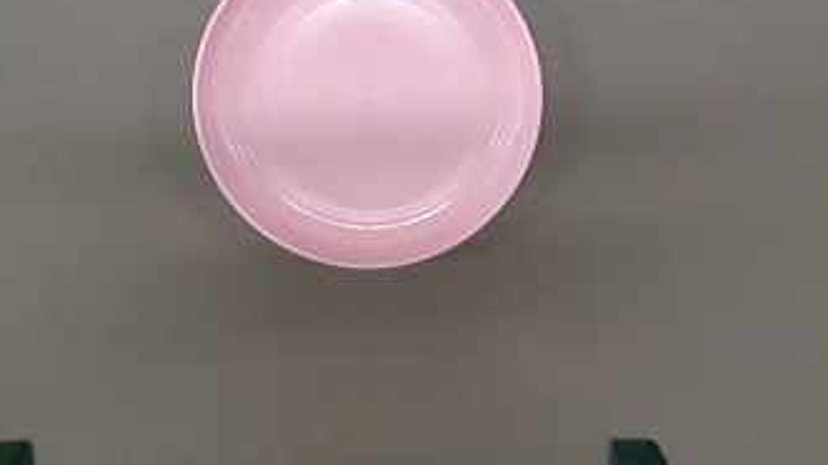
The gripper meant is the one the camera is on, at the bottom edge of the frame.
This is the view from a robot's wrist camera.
**Question:** Does the hand's line of travel pass the pink plate @ (368, 91) at a distance of 0.05m or less?
[A] No [B] Yes
**Answer:** [B] Yes

**Question:** In the direction the gripper is pointing, how far off is the pink plate @ (368, 91)?
[A] 0.412m [B] 0.139m [C] 0.240m
**Answer:** [A] 0.412m

